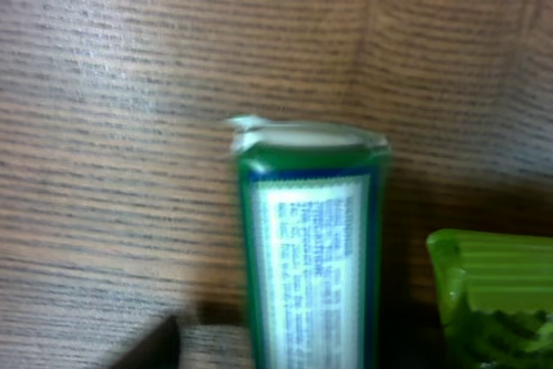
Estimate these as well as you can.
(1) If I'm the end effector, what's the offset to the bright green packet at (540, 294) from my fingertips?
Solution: Right: 5.7 centimetres, up: 2.0 centimetres, back: 1.0 centimetres.
